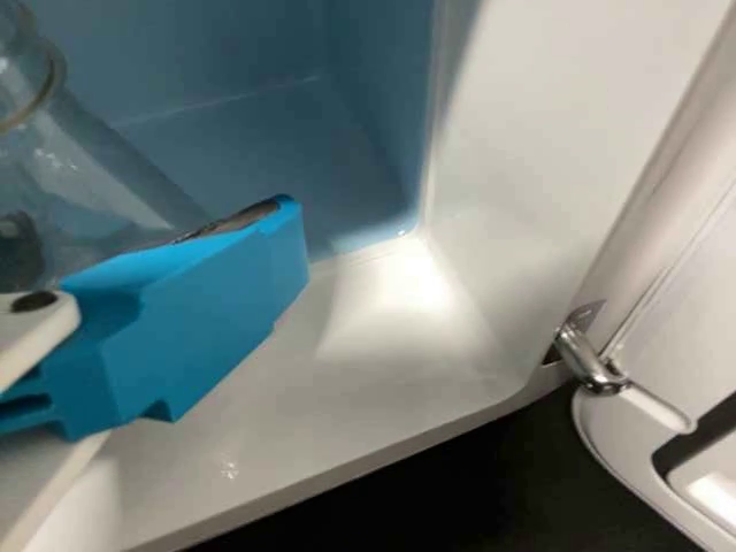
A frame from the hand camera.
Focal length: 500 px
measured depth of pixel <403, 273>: 16.8 cm
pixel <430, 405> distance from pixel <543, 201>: 6.6 cm
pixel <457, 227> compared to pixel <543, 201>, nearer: pixel <543, 201>
